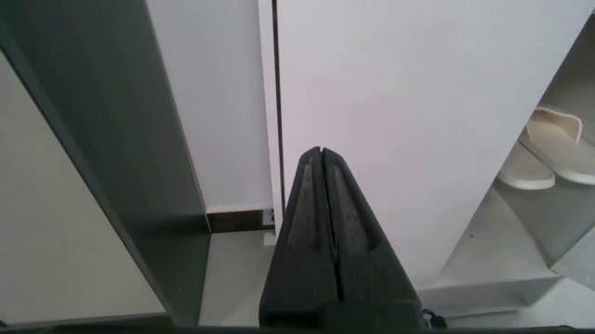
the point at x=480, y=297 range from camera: 556mm
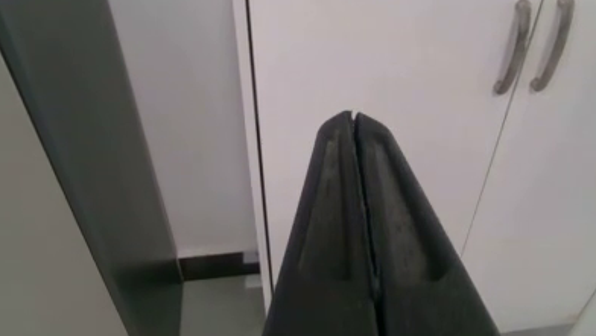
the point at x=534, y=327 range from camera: 803mm
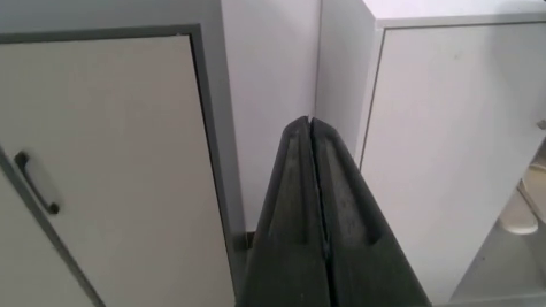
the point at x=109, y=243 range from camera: 564mm
